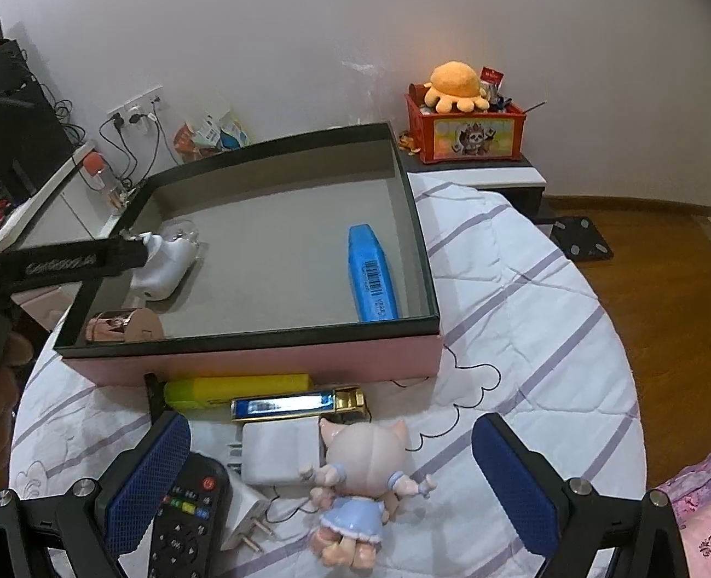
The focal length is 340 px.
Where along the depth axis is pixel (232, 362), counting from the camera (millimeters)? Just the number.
182
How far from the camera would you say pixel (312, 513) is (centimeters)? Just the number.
15.3
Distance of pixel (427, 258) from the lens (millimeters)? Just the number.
184
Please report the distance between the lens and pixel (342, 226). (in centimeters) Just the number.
29.4
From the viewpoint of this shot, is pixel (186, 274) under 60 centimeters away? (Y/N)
Y
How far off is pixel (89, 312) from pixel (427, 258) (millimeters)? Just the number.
277
